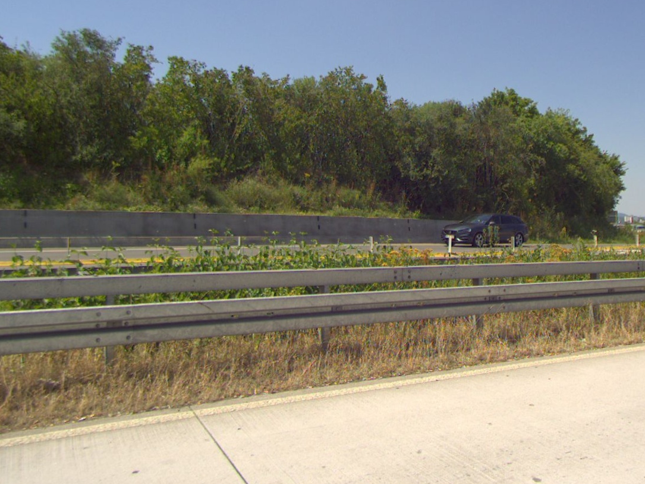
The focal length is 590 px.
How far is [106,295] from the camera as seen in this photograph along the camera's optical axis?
203 inches

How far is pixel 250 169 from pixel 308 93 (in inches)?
197

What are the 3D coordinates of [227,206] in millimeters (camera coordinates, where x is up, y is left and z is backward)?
(1308, 3478, -22126)

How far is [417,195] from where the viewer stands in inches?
1192

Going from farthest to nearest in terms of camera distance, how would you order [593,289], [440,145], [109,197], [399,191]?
[440,145]
[399,191]
[109,197]
[593,289]

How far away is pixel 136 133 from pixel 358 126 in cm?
1128

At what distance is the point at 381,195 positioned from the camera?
28086 mm

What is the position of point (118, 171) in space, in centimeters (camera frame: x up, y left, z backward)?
(250, 738, -2211)

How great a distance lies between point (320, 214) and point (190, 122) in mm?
6311

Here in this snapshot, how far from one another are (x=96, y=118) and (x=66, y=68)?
6.75ft

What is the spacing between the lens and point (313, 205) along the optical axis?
2476cm

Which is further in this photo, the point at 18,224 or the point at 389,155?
the point at 389,155

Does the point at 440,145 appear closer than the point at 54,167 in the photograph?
No

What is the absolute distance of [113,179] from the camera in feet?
69.6

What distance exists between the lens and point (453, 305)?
20.3 ft

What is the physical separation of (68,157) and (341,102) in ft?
40.5

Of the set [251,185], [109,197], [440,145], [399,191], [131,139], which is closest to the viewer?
[109,197]

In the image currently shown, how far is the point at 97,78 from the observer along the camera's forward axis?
23023 millimetres

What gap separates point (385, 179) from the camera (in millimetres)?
29116

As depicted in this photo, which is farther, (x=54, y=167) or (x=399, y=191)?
(x=399, y=191)

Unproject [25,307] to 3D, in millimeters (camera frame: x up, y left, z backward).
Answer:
(-583, 2763, -5848)

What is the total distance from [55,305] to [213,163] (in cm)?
1834

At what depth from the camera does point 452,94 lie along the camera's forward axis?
3450 centimetres
